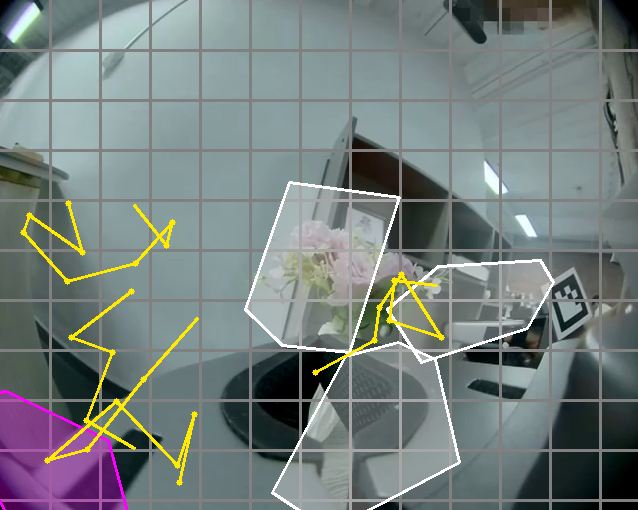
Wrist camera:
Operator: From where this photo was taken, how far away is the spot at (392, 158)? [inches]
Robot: About 13.1 in.
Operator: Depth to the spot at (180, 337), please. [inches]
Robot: About 13.4 in.
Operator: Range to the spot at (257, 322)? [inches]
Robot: About 15.5 in.
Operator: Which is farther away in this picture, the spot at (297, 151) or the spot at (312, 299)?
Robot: The spot at (297, 151).
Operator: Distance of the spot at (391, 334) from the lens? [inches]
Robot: About 20.0 in.
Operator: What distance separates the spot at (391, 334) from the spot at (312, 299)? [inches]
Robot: About 14.9 in.
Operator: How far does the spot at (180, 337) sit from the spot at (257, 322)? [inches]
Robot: About 8.6 in.
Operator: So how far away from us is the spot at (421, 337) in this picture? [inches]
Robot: About 21.3 in.
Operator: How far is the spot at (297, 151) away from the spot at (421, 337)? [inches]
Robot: About 29.1 in.
